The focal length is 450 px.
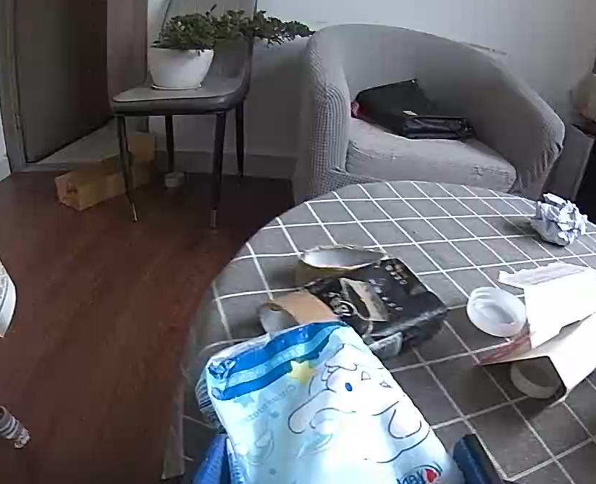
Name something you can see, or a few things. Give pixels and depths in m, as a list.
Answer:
- torn black packet [382,303]: 0.235 m
- potted plant [183,80]: 1.379 m
- pale blue tissue pack [331,427]: 0.104 m
- white lid [495,311]: 0.271 m
- grey armchair [427,161]: 1.101 m

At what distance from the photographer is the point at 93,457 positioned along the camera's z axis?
0.69m

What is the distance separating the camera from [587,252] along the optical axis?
37.2 centimetres

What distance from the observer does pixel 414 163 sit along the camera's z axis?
3.615 ft

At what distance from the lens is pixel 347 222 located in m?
0.37

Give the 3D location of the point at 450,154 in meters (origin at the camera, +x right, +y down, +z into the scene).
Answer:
(0.404, -0.248, 1.144)

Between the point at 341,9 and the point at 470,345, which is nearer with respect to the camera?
the point at 470,345

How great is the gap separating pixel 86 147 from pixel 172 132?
86.3cm

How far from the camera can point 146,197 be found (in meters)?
1.68

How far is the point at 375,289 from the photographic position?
0.826ft

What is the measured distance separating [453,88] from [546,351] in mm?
1400

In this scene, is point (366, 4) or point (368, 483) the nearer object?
point (368, 483)

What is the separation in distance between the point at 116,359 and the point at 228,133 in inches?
43.82

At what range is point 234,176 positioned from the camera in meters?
1.87

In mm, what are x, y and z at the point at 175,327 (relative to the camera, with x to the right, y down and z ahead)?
(-294, 194, 1022)

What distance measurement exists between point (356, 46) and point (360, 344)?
146.7 cm

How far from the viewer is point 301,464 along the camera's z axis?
0.314 ft

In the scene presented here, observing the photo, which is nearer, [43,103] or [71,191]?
[71,191]
